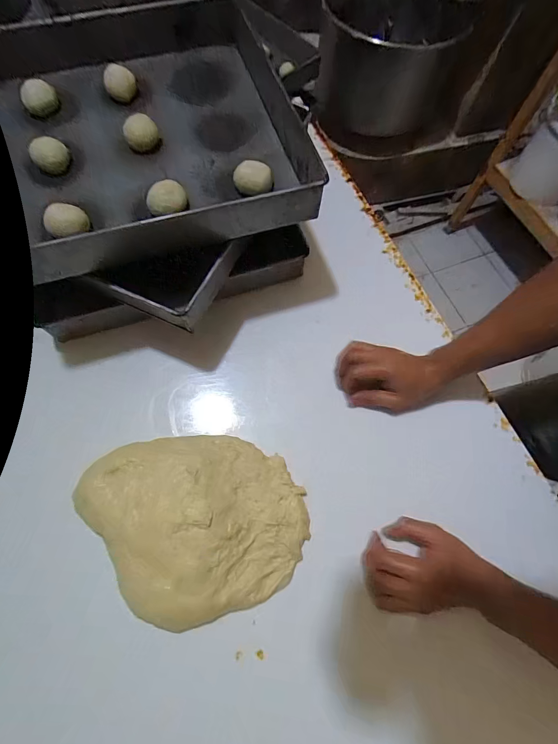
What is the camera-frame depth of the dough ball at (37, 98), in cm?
48.6
